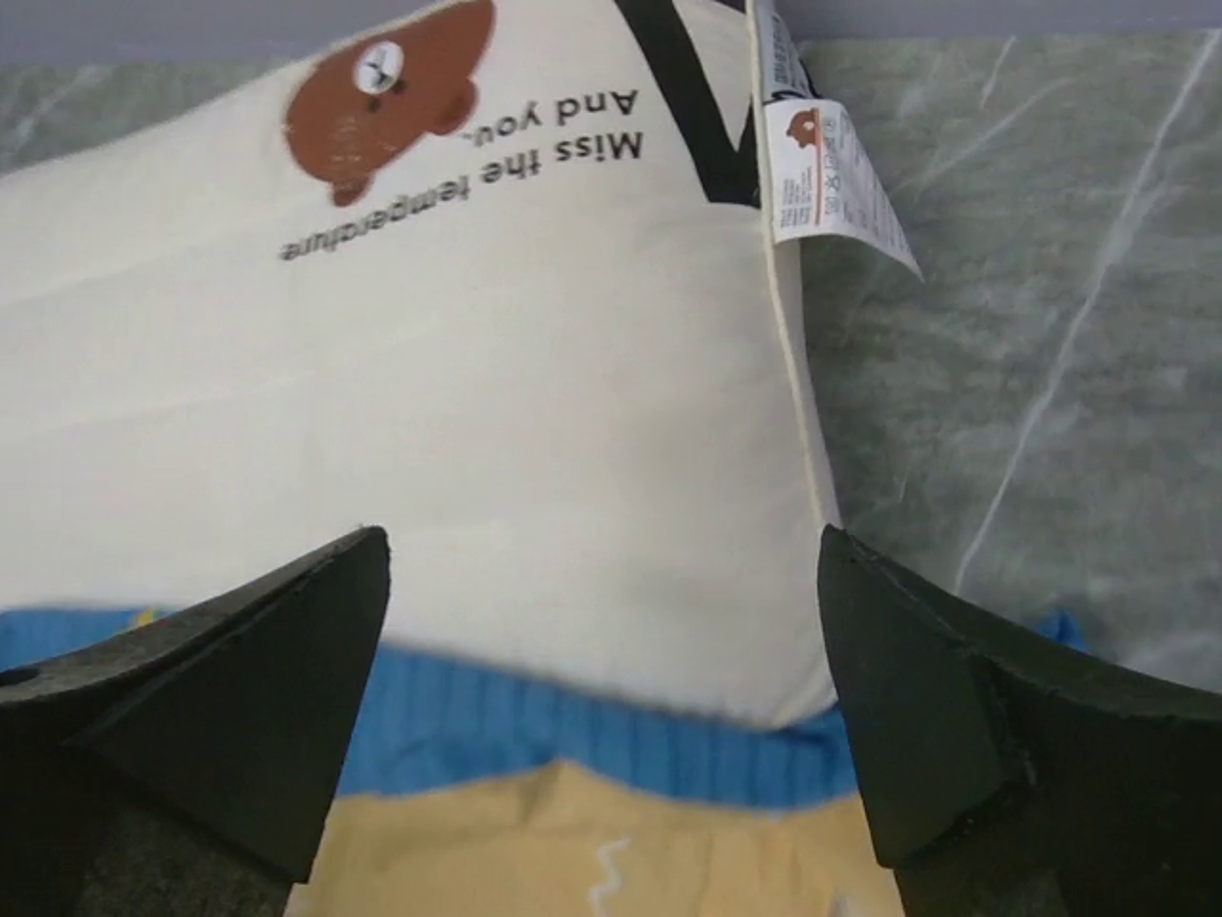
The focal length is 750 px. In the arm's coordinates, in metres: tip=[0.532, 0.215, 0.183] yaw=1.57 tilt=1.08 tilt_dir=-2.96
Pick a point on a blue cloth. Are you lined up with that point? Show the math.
Blue cloth: pixel (440, 725)
Where the gripper would land if lowered straight down: (693, 559)
Gap right in the picture ≈ -0.079 m
Gap up in the picture ≈ -0.050 m
Picture right, in the arm's axes = (cos(yaw), sin(yaw)) = (cos(1.57), sin(1.57)) = (0.001, 1.000)
Picture up, in the arm's axes = (-sin(yaw), cos(yaw)) = (-1.000, 0.001)
Move = gap right × picture right + gap up × picture up = -0.079 × (0.001, 1.000) + (-0.050) × (-1.000, 0.001) = (0.050, -0.079) m
New position = tip + move = (0.532, 0.215) + (0.050, -0.079) = (0.582, 0.136) m
Distance to move = √(0.050² + (-0.079)²) = 0.093 m
Lined up (within 0.02 m)? 0.093 ≥ 0.02, so no
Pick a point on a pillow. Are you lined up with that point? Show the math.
Pillow: pixel (447, 287)
Where the gripper would land if lowered straight down: (693, 559)
Gap right in the picture ≈ -0.081 m
Gap up in the picture ≈ 0.091 m
Picture right, in the arm's axes = (cos(yaw), sin(yaw)) = (cos(1.57), sin(1.57)) = (0.001, 1.000)
Picture up, in the arm's axes = (-sin(yaw), cos(yaw)) = (-1.000, 0.001)
Move = gap right × picture right + gap up × picture up = -0.081 × (0.001, 1.000) + 0.091 × (-1.000, 0.001) = (-0.091, -0.081) m
New position = tip + move = (0.532, 0.215) + (-0.091, -0.081) = (0.441, 0.134) m
Distance to move = √((-0.091)² + (-0.081)²) = 0.122 m
Lined up (within 0.02 m)? 0.122 ≥ 0.02, so no
